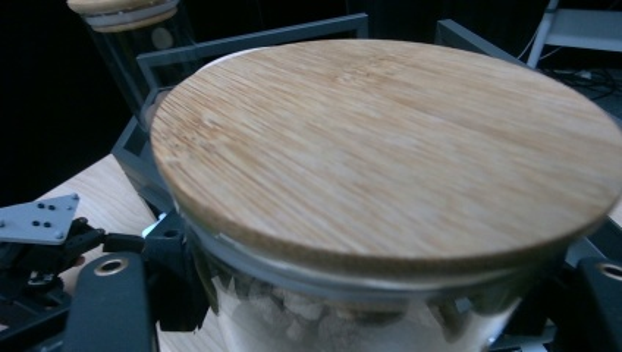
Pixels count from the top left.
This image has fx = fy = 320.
point [483, 31] depth from viewpoint	1.73 m
camera-to-tall jar near [131, 30] distance	0.20 m
point [35, 239] depth value	0.23 m
point [157, 33] depth estimate	0.21 m
